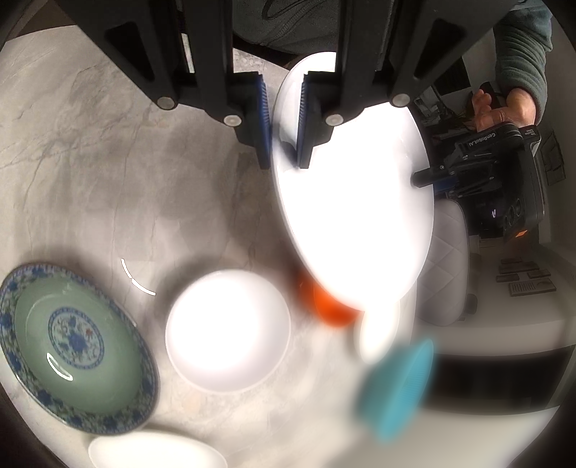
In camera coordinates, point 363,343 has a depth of 301mm.
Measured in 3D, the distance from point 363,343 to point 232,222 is 286mm.
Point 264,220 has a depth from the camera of 216mm.
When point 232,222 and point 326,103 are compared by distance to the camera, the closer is point 326,103.
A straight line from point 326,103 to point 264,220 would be 157mm long.
